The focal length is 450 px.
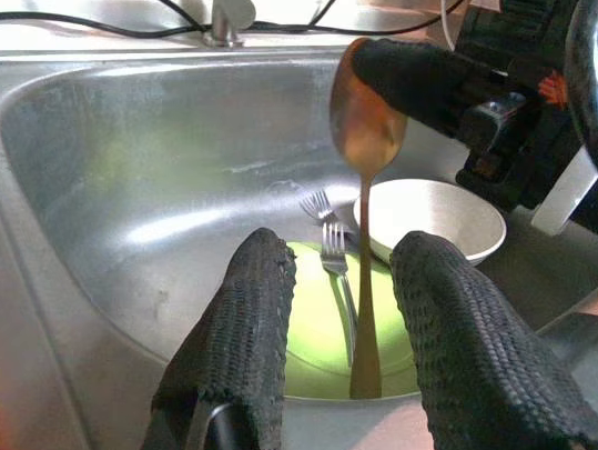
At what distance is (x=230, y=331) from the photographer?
0.067 meters

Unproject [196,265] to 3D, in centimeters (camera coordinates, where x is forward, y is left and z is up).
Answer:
(44.4, 10.2, -4.0)

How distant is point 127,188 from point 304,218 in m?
0.205

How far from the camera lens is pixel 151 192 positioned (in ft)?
1.415

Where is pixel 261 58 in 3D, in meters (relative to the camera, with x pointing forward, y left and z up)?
(0.462, 0.039, 0.172)

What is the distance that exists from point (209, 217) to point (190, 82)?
13.9cm

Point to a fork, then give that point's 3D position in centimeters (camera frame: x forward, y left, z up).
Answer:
(335, 251), at (46.4, -3.8, -2.8)

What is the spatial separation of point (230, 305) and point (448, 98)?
0.135 m

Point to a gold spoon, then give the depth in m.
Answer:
[368, 126], 0.211 m

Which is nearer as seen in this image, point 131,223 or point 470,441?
point 470,441

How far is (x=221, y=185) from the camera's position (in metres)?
0.486

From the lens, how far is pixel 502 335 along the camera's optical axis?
2.51 inches

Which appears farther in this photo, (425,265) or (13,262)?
(13,262)

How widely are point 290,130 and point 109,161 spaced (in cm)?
20.9

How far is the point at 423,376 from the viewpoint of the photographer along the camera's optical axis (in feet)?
0.261

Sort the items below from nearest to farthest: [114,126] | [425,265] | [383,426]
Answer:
[425,265] < [383,426] < [114,126]

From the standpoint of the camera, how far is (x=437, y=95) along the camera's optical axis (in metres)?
0.172

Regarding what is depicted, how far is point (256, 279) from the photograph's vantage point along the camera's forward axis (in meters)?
0.081

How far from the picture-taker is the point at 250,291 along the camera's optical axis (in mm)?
76
